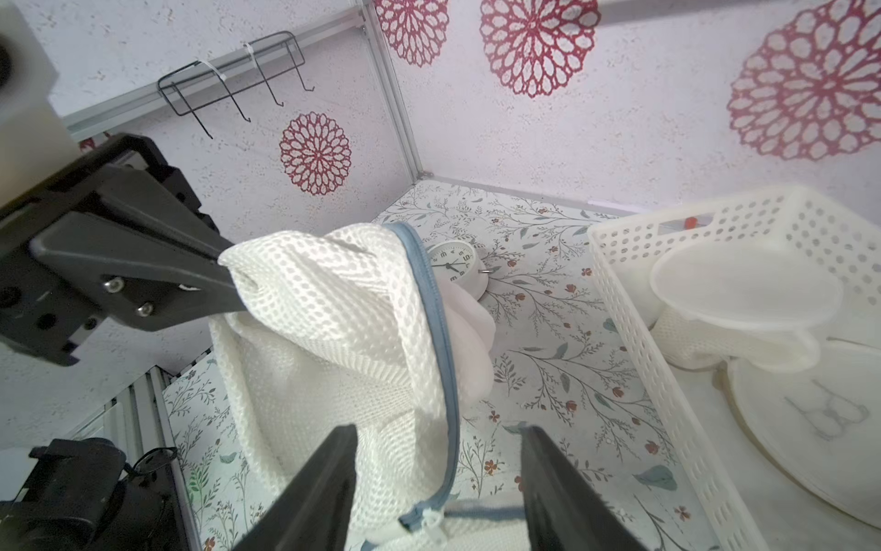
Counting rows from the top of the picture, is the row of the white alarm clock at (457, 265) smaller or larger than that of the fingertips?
smaller
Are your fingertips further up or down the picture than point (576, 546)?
up
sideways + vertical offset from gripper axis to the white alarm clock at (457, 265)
right 29mm, down 131mm
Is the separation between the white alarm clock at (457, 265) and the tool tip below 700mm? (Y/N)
Y
